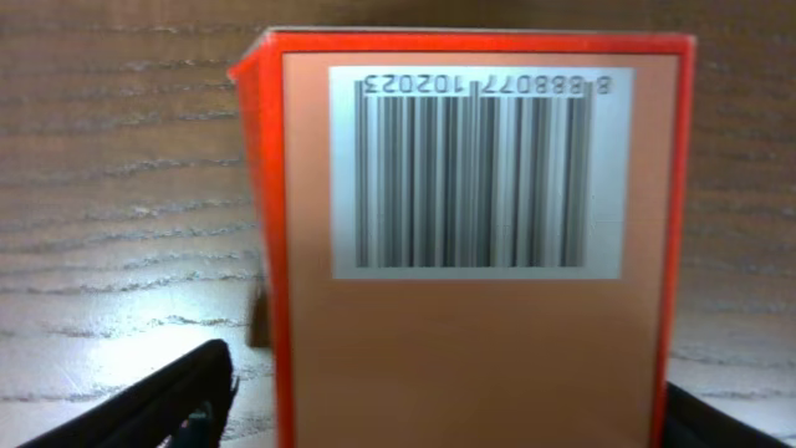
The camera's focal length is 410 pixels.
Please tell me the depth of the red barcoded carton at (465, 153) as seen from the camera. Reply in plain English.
Relative to the camera, the red barcoded carton at (465, 153) sits at a depth of 5.5 centimetres.

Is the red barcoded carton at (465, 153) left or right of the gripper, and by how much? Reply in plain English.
Centering the tool tip on the red barcoded carton at (465, 153) calls for a sideways translation of 1.0 centimetres right.

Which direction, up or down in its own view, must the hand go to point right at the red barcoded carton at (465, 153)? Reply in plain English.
In my own camera frame, to point at the red barcoded carton at (465, 153) I have to go up.

